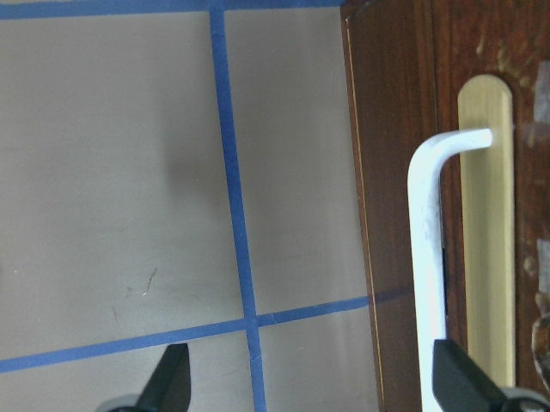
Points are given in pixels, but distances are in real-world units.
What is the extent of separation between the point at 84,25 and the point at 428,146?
233 millimetres

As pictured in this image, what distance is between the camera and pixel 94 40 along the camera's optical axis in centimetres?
26.4

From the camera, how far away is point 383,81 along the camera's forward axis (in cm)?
24.8

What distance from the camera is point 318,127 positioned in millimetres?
305

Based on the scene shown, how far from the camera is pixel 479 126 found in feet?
0.547

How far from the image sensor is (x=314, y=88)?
0.980 feet

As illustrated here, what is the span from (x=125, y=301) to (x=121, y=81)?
160 millimetres

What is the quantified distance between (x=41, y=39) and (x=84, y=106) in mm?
48

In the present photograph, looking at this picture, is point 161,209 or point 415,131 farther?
point 161,209

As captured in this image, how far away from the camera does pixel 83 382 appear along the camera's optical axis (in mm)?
305

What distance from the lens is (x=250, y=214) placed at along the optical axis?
1.006 ft

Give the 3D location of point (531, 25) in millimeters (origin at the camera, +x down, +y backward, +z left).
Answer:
(-64, -139, -89)

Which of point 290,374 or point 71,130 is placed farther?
point 290,374

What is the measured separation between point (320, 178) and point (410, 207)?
0.483ft

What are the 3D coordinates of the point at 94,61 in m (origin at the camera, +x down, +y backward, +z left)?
(-0.098, -0.266, 0.122)

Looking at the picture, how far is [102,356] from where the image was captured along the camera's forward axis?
30.5cm

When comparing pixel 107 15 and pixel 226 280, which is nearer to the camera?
pixel 107 15

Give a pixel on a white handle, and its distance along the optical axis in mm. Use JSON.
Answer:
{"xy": [428, 257], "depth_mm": 167}
